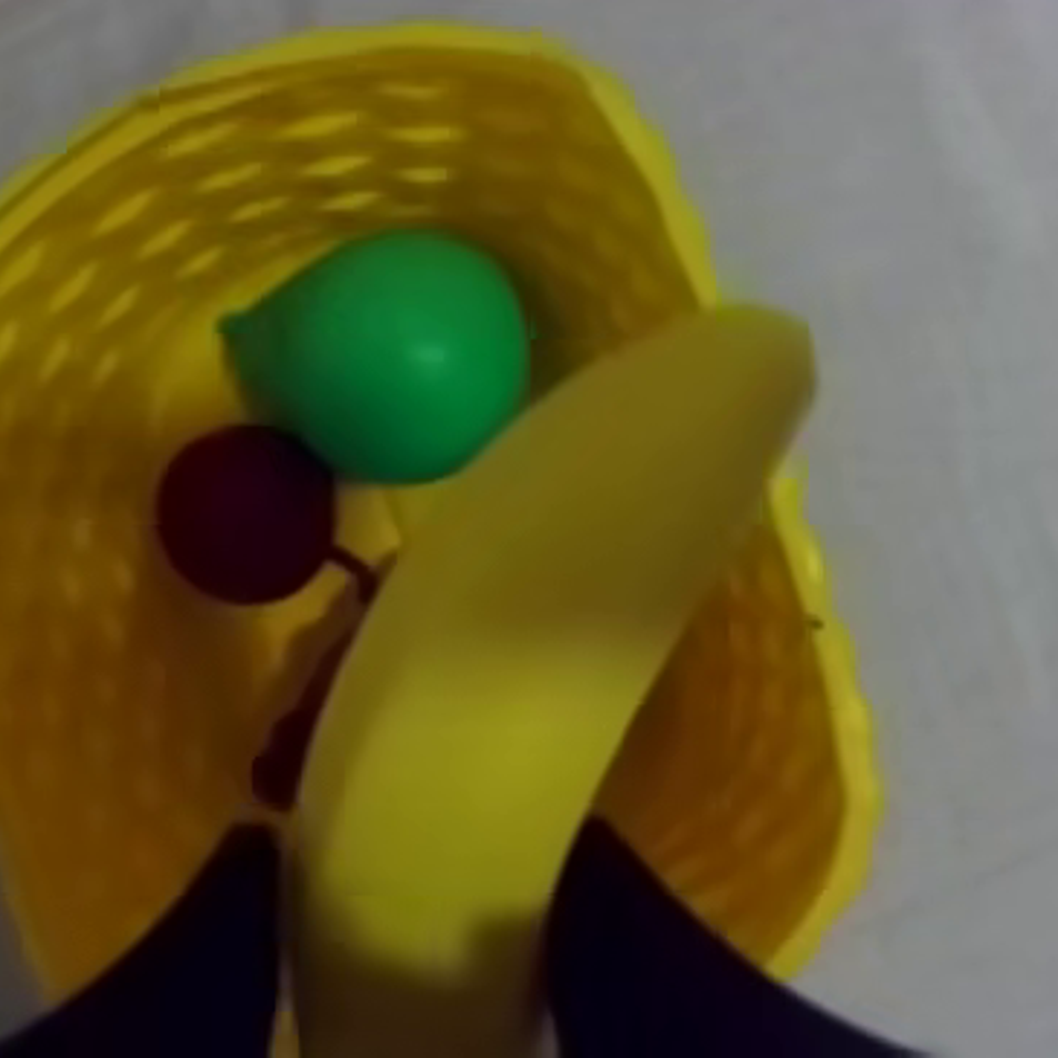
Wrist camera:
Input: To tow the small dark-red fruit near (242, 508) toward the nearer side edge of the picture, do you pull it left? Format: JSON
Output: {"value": "yes"}
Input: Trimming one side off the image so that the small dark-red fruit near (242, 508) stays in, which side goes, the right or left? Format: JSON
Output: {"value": "right"}
